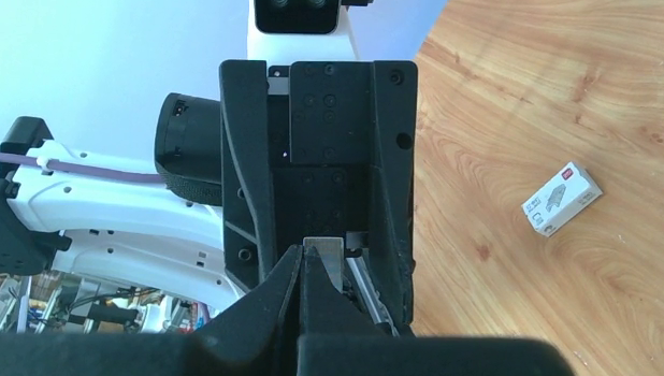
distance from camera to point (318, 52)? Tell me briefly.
Close to 0.233 m.
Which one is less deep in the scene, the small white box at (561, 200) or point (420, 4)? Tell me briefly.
That would be the small white box at (561, 200).
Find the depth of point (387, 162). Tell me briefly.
Estimated at 0.197 m.
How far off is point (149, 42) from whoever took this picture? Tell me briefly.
Approximately 0.671 m.
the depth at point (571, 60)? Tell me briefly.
About 0.426 m from the camera.
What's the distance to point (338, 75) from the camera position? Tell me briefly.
Maybe 0.222 m.
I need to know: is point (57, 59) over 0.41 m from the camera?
yes
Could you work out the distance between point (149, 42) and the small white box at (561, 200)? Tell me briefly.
0.586 m or so.
